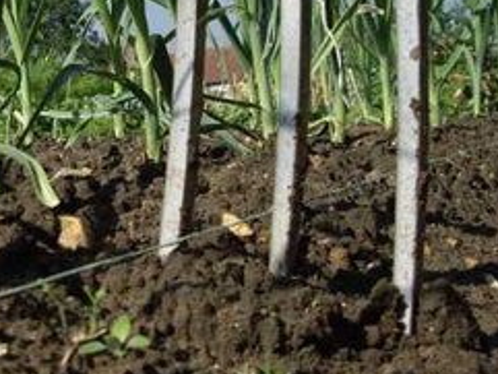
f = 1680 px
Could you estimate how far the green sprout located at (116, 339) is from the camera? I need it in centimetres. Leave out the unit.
83.2

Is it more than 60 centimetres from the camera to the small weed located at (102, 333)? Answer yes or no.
Yes

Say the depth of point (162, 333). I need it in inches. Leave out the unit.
34.0

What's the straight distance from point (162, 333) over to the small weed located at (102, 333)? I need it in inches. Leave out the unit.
1.8

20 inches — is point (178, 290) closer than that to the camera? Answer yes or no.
No

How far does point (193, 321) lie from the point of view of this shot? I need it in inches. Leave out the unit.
33.9

